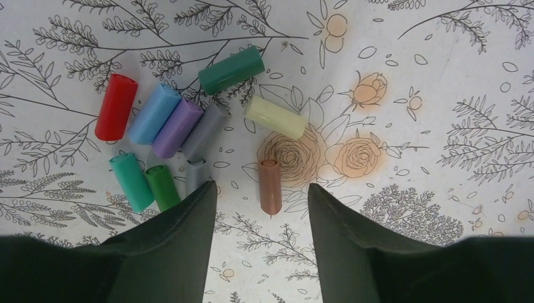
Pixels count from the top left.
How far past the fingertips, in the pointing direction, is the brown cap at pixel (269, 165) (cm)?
around 1 cm
